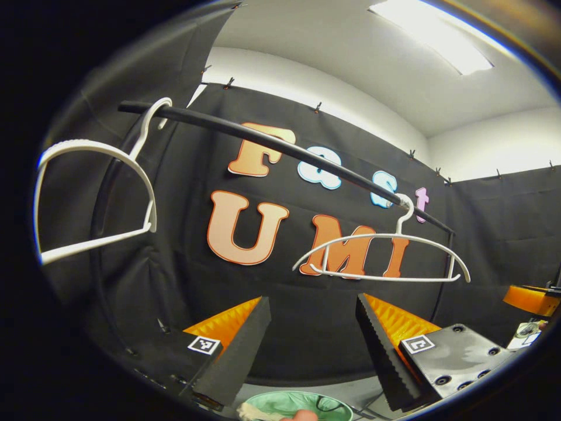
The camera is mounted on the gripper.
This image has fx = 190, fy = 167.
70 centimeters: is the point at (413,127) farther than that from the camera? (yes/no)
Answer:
Yes.
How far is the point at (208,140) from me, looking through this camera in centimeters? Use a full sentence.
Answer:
The scene depth at the point at (208,140) is 77.7 centimeters.
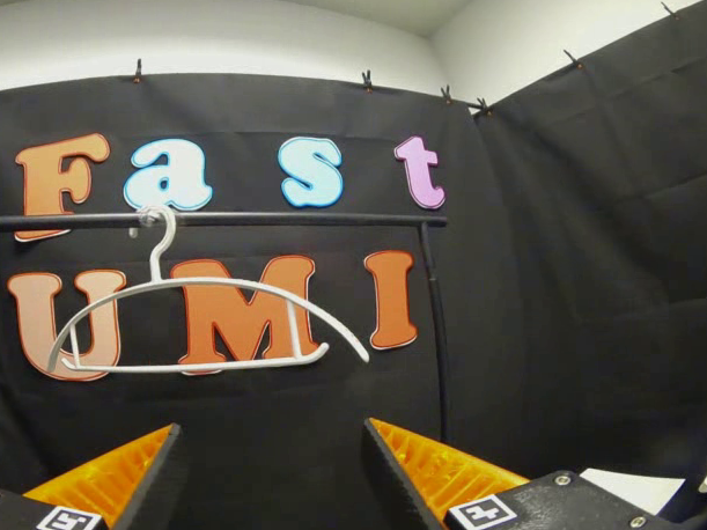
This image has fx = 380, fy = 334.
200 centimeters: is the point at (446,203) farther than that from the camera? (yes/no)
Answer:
No.
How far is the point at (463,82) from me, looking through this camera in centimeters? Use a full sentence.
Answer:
The scene depth at the point at (463,82) is 219.9 centimeters.
